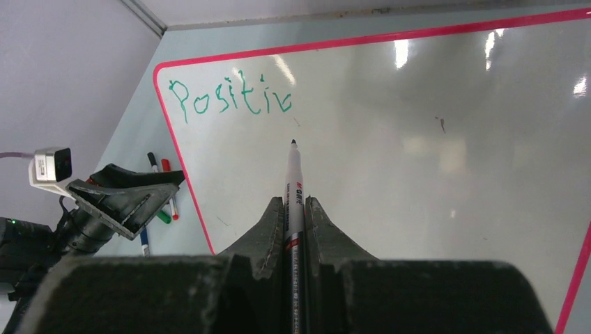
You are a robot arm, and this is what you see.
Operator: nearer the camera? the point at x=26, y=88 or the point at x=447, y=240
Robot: The point at x=447, y=240.
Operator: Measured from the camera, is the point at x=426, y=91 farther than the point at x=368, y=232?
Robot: No.
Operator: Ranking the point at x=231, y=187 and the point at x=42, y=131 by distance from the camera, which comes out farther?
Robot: The point at x=42, y=131.
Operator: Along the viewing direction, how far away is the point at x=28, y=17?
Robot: ~61.8 cm.
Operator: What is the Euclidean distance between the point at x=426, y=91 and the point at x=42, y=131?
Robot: ~80.7 cm.
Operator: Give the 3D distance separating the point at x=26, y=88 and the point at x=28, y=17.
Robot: ~14.5 cm.
